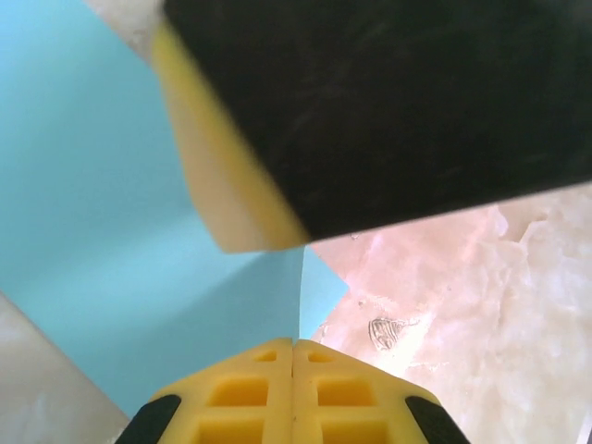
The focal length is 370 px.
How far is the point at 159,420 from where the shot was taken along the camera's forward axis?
0.188 feet

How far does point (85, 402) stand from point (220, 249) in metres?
0.074

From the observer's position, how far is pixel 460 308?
0.175m

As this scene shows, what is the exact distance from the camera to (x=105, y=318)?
0.459 ft

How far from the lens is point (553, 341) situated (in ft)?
0.592

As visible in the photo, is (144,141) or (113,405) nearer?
(113,405)

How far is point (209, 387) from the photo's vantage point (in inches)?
2.65

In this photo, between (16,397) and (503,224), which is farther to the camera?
(503,224)

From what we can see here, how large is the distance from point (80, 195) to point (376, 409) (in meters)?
0.144

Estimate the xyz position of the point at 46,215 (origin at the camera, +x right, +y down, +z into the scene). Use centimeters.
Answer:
(-9.9, -0.4, 14.6)

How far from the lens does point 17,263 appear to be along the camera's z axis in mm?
139

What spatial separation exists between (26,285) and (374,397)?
5.35 inches

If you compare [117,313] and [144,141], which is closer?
[117,313]

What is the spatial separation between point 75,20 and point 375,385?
0.679 feet

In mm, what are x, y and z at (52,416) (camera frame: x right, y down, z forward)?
(-83, 67, 126)

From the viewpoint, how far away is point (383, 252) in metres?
0.175

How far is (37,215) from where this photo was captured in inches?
5.72
